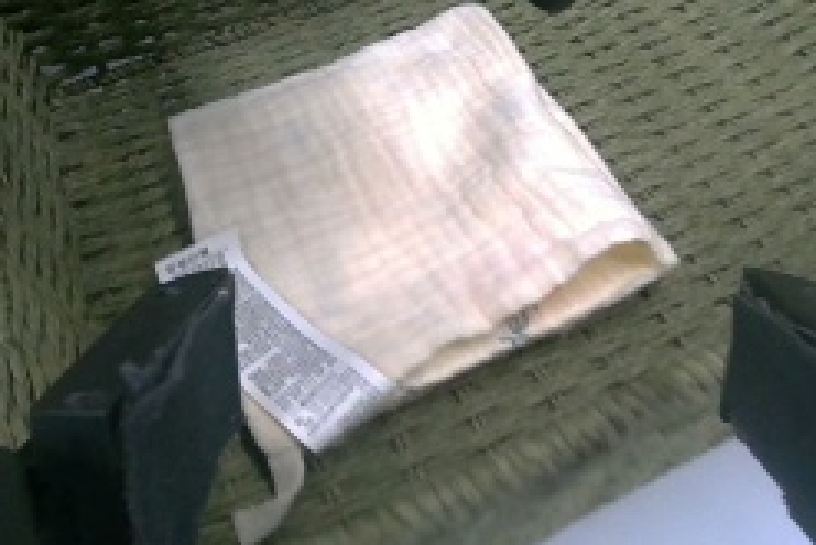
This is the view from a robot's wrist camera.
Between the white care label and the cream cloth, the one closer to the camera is the white care label.
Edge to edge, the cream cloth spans 5.0 in.
